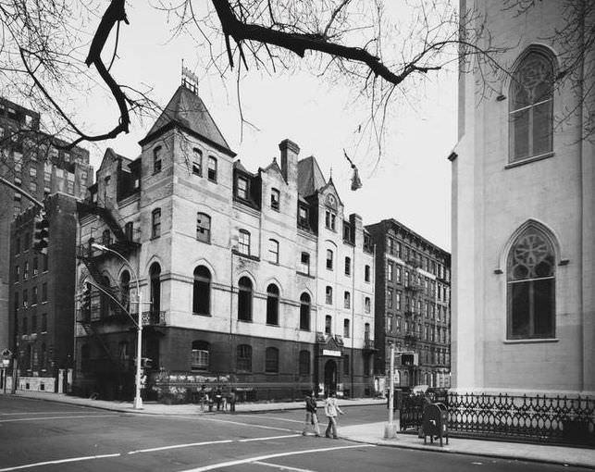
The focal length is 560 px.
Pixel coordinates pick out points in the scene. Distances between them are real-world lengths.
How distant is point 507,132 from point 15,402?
3227cm

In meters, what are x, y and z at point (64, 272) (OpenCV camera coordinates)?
(-20.46, 3.21, 49.38)

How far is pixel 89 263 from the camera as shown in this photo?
4184cm

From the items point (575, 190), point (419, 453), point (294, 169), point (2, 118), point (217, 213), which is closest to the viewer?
point (2, 118)

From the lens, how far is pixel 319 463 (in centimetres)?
1347

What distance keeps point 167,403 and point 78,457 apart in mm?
22599

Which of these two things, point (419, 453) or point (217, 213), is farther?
point (217, 213)

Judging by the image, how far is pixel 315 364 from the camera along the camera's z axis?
48.8m

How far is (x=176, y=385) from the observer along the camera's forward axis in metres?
35.7

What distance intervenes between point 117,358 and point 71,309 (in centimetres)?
1267

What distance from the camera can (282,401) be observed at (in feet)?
145

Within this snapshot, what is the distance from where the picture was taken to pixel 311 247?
49.5 m

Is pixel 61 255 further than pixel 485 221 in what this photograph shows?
Yes

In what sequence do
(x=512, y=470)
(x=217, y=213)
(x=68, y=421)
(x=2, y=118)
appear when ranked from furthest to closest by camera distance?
(x=217, y=213), (x=68, y=421), (x=512, y=470), (x=2, y=118)

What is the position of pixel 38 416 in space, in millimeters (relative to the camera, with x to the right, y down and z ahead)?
(-11420, 7933, 24797)

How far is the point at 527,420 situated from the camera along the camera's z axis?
19.0m

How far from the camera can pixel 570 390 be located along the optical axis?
18031mm

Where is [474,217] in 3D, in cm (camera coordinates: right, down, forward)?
(682, -70, 2172)

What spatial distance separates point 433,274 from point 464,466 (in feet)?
213

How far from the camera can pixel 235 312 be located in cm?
4047

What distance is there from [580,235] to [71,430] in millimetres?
18357

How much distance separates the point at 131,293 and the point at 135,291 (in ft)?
1.80

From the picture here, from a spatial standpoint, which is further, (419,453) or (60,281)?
(60,281)
